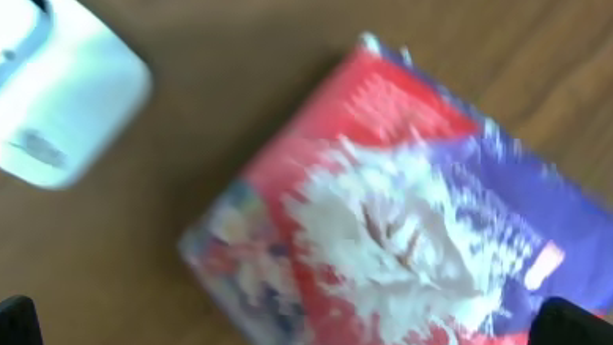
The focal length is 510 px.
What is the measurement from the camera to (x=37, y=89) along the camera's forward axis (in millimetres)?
236

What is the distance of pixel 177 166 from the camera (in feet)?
0.902

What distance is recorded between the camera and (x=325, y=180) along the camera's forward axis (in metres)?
0.190

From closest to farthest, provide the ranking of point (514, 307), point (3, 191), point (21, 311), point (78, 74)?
1. point (21, 311)
2. point (514, 307)
3. point (78, 74)
4. point (3, 191)

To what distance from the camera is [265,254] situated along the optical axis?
0.624 ft

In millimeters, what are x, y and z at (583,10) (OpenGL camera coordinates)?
(138, 81, -256)

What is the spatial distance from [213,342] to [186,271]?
1.45 inches

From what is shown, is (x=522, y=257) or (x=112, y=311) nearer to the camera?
(x=522, y=257)

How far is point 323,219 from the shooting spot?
188mm

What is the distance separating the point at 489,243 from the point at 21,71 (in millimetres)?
217

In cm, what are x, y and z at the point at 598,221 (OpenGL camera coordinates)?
(9.8, -1.6, -17.7)

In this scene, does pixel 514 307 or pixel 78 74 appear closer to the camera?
pixel 514 307

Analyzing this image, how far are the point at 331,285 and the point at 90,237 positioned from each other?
153 mm

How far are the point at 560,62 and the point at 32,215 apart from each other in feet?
0.954

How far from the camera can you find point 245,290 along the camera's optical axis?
7.43 inches

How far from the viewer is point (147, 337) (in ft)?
0.819

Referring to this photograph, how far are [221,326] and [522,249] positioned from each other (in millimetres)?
140

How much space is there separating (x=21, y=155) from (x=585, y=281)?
0.249 metres

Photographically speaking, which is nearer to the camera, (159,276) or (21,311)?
(21,311)

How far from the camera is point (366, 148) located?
0.628ft

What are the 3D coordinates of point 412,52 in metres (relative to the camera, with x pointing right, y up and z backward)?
(0.055, 0.063, -0.268)

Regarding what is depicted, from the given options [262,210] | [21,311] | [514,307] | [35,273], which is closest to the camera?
[21,311]

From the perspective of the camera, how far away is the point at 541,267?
17.2 centimetres
